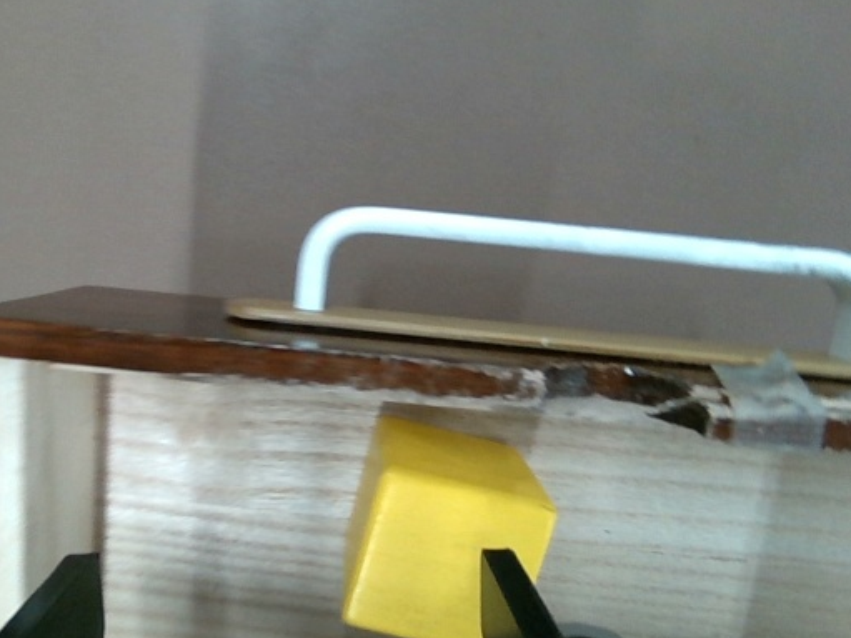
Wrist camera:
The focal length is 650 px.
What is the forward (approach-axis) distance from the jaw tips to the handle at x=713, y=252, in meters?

around 0.019 m

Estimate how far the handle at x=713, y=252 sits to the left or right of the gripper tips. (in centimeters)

right: 11.4 cm

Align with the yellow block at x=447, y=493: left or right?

right

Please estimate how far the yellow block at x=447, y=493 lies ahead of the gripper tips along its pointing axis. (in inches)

around 0.4 in

